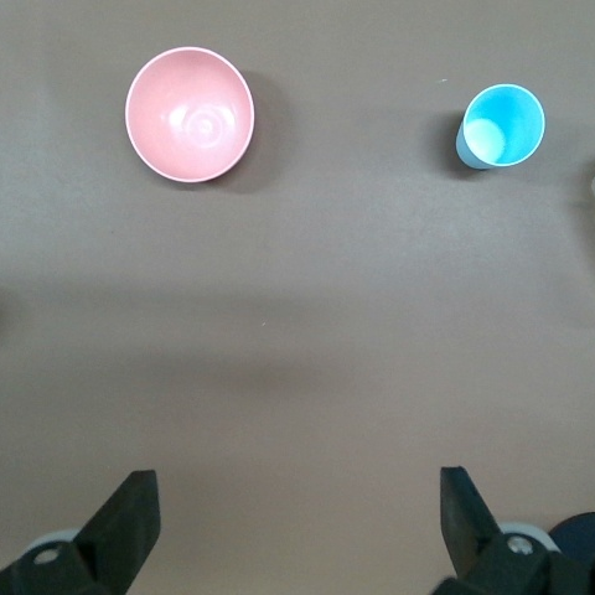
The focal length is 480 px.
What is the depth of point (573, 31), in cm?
51.9
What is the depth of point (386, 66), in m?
0.531
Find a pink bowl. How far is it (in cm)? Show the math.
Location: (190, 114)
Endpoints: (189, 47), (189, 181)
Apparent size = 181 - 47 = 134 px
Physical size ≈ 13.5 cm
Depth = focal length × physical size / apparent size = 480 × 13.5 / 134 = 48.4 cm
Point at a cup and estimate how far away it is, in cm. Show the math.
Location: (501, 130)
Endpoints: (500, 84), (500, 166)
Apparent size = 166 - 84 = 82 px
Physical size ≈ 8.8 cm
Depth = focal length × physical size / apparent size = 480 × 8.8 / 82 = 51.5 cm
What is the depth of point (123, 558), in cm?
12.4
